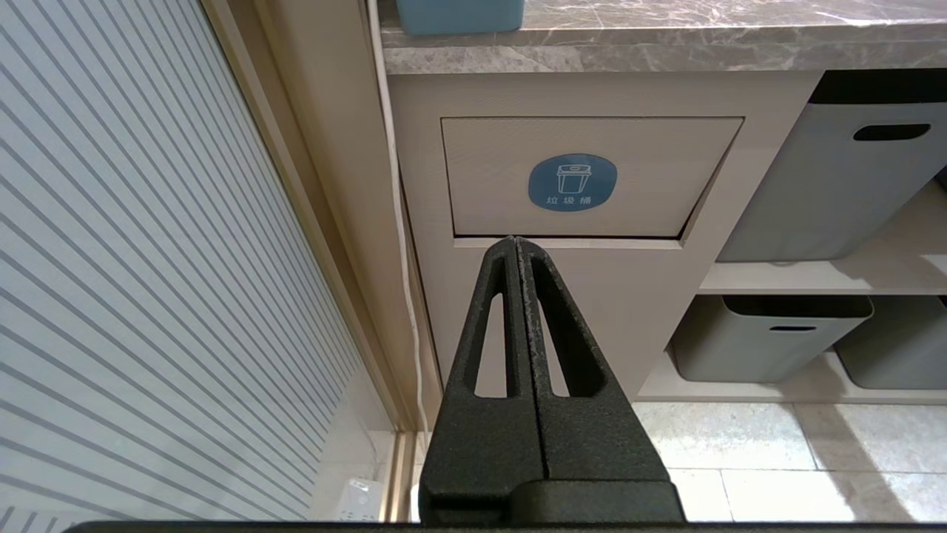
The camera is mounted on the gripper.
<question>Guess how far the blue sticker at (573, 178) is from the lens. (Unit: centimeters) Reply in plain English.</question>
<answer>The blue sticker at (573, 178) lies at roughly 55.9 cm from the camera.</answer>
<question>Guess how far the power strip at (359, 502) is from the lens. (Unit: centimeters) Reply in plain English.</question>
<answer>The power strip at (359, 502) lies at roughly 71.0 cm from the camera.</answer>
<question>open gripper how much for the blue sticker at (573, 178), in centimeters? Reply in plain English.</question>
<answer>The estimated width of the blue sticker at (573, 178) is 10.1 cm.</answer>
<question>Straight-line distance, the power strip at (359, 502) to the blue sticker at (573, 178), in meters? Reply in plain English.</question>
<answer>The vector from the power strip at (359, 502) to the blue sticker at (573, 178) has a length of 0.548 m.</answer>
